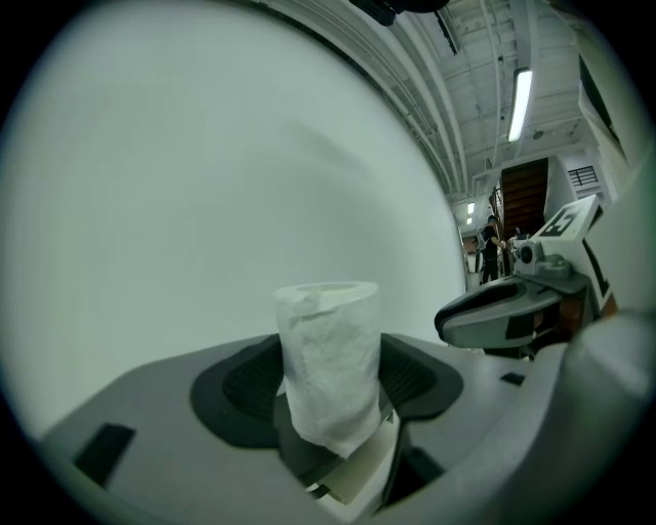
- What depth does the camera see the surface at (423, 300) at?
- Around 0.49 m.
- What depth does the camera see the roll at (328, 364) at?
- Around 0.07 m.
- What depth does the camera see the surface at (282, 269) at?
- Around 0.17 m.
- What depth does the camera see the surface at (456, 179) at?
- Around 2.06 m.
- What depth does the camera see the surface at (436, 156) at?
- Around 1.45 m.
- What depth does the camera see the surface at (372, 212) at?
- Around 0.33 m.
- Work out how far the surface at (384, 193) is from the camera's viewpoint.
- Around 0.40 m.
